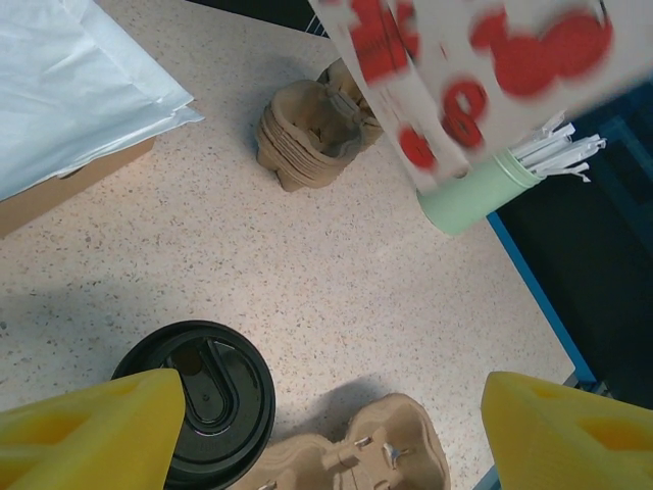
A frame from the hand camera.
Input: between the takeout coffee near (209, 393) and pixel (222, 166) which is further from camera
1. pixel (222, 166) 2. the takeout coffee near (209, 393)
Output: 1.
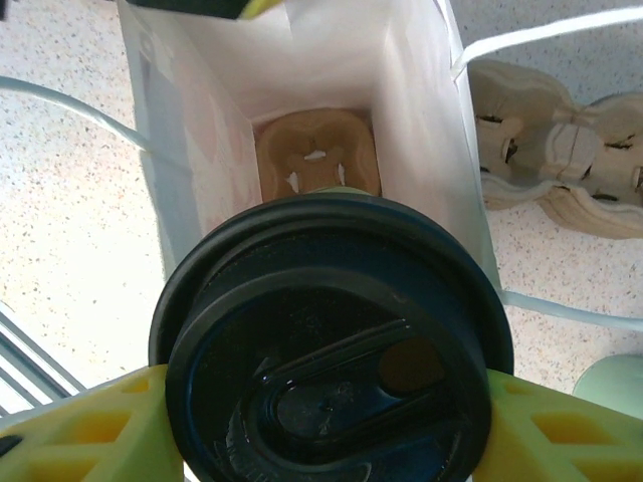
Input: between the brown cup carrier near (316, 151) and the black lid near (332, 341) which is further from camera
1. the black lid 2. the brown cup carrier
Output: 2.
